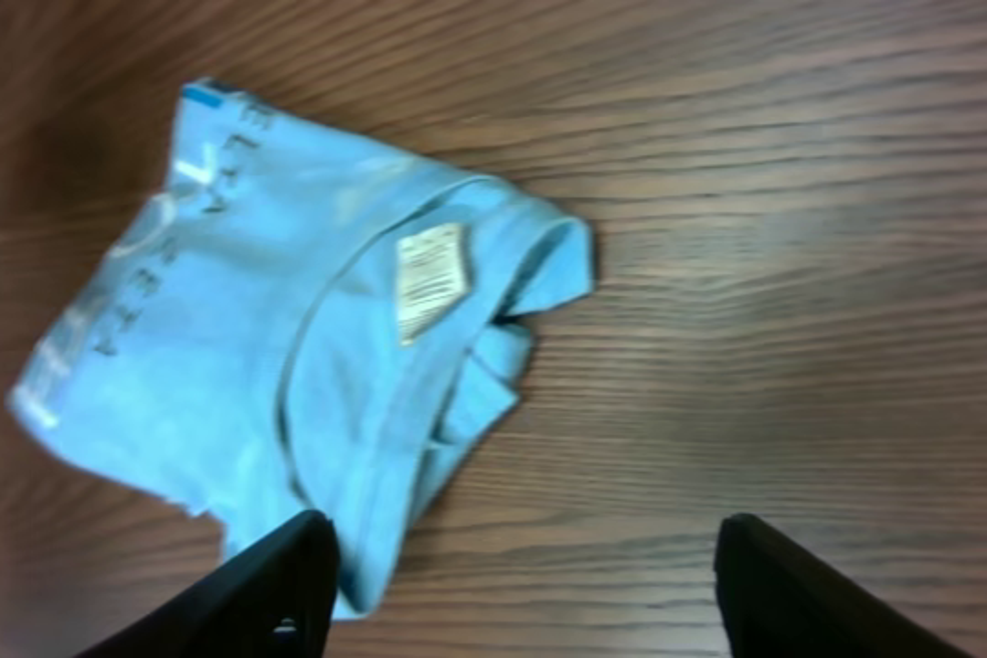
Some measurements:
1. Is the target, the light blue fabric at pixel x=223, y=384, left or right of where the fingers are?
left
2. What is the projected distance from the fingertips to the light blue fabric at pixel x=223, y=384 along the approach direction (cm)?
13.2
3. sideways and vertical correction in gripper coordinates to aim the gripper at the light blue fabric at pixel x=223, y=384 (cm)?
left: 12.1 and down: 4.8
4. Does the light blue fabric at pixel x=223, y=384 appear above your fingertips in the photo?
yes
